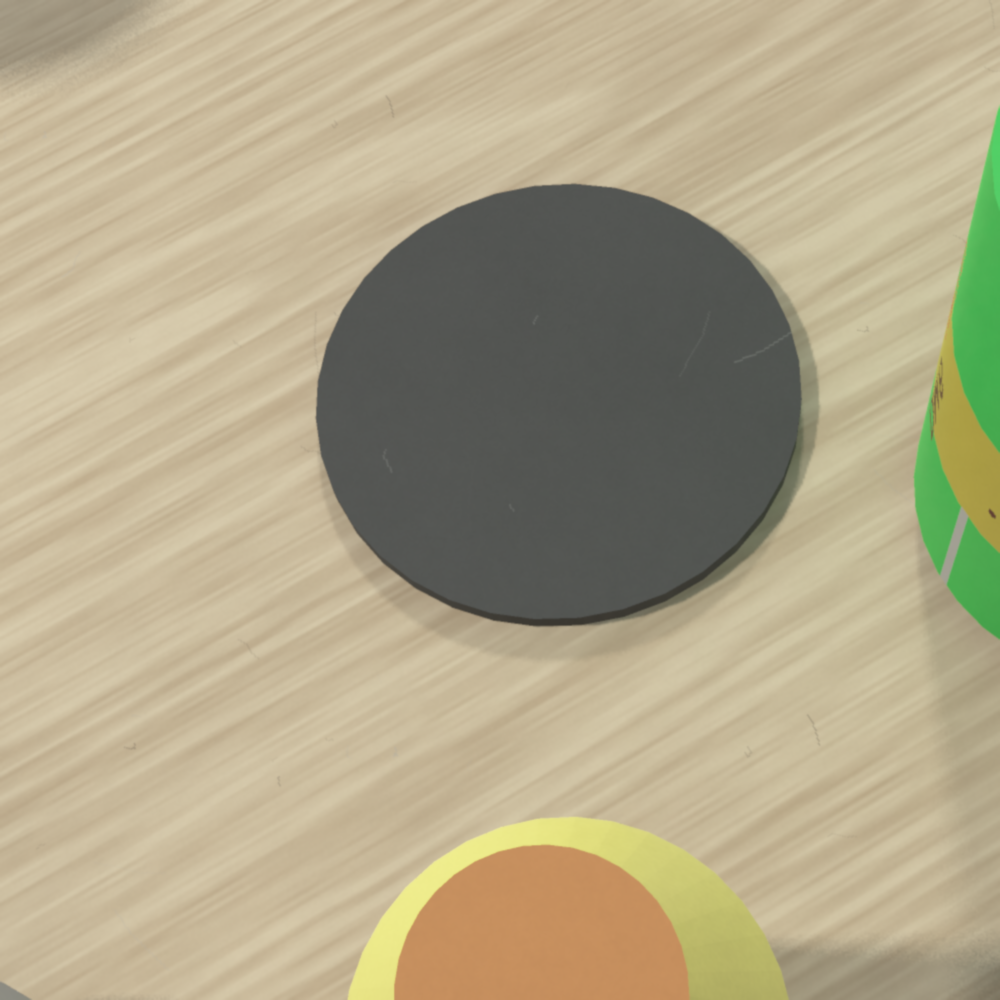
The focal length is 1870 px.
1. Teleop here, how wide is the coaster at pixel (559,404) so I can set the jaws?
8.9 centimeters
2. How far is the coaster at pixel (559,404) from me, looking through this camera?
34.2 centimeters
